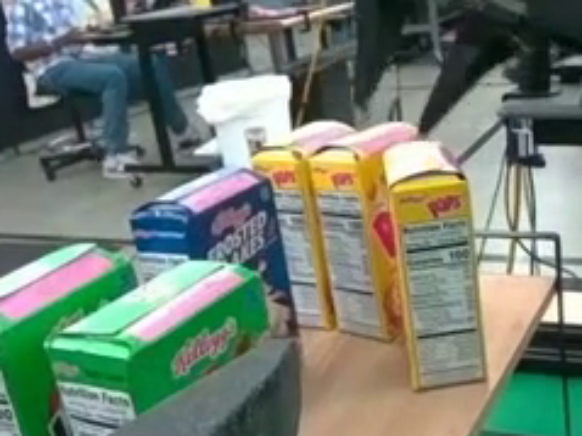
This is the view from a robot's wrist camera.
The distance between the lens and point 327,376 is 473 mm.
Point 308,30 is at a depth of 4876 mm.
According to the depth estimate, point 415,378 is 437 mm from the camera.
